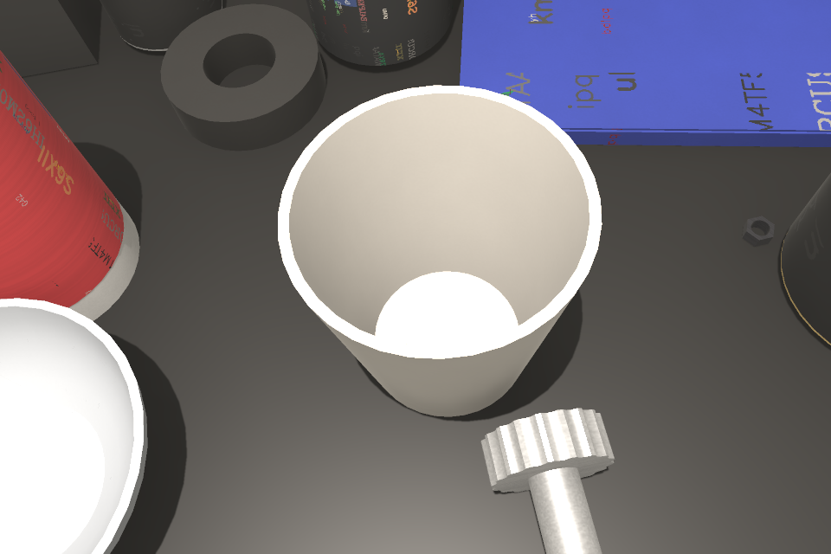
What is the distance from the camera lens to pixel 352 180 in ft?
0.700

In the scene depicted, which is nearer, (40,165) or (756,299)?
(40,165)

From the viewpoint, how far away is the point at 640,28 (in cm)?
31.2

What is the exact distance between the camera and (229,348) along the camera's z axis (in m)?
0.264

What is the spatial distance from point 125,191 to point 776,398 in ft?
0.874

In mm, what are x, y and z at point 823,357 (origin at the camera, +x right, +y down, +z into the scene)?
(142, 28, 247)

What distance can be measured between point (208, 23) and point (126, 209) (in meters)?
0.093

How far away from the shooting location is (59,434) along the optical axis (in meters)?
0.249

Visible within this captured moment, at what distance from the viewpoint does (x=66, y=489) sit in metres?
0.239

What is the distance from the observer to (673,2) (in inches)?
12.55

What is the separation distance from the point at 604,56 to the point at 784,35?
7.8 cm

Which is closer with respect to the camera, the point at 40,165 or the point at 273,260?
the point at 40,165

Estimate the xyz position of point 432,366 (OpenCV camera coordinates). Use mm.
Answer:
(4, 22, 171)

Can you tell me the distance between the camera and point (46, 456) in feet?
0.804

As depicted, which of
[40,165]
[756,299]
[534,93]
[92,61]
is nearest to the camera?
[40,165]

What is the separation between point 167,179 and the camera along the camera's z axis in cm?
30.3

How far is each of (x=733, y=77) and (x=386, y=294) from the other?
0.173 metres
